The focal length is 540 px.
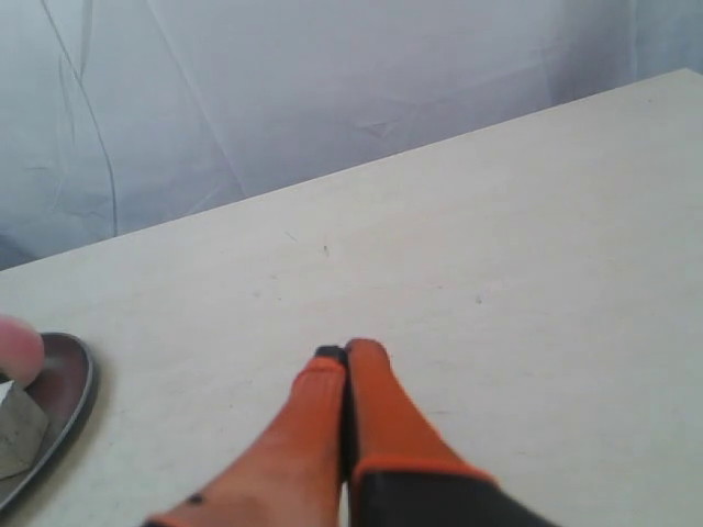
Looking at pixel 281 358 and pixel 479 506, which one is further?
pixel 281 358

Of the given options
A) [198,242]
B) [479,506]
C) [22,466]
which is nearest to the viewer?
[479,506]

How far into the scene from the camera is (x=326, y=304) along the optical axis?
1.546ft

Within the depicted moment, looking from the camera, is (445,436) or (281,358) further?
(281,358)

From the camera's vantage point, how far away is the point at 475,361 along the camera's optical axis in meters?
0.37

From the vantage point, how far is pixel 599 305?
1.227ft

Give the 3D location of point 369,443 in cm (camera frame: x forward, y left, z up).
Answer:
(7.9, -0.3, -2.9)

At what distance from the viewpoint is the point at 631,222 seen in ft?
1.44

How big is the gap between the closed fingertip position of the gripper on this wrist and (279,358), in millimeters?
322

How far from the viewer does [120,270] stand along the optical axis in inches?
25.85

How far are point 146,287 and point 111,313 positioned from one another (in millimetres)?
45

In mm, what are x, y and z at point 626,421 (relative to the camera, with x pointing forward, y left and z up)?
(299, -151, -98)

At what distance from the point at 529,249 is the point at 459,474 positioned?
402mm

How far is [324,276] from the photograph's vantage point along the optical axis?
51.0cm

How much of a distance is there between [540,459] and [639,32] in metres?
0.65

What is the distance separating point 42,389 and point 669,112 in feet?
2.19

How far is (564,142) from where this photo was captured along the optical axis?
58.5cm

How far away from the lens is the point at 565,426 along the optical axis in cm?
30.7

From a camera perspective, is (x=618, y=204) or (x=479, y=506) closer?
(x=479, y=506)

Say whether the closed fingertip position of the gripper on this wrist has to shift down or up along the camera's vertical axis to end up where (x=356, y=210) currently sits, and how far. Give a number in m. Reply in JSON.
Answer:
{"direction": "up", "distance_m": 0.067}

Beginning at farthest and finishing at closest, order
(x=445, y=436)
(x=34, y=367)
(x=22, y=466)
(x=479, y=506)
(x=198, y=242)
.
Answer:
(x=198, y=242)
(x=34, y=367)
(x=22, y=466)
(x=445, y=436)
(x=479, y=506)

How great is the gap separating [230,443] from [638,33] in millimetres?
713

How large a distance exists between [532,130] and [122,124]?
22.66 inches

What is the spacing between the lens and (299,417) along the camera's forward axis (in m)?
0.09

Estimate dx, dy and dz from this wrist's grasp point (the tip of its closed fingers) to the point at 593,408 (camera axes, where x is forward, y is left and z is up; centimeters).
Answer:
(19.0, -13.9, -6.3)

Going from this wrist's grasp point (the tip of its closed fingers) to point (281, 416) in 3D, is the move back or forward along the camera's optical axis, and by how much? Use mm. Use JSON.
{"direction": "back", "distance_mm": 34}

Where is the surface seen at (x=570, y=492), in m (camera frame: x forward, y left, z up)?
(0.276, -0.111, -0.127)
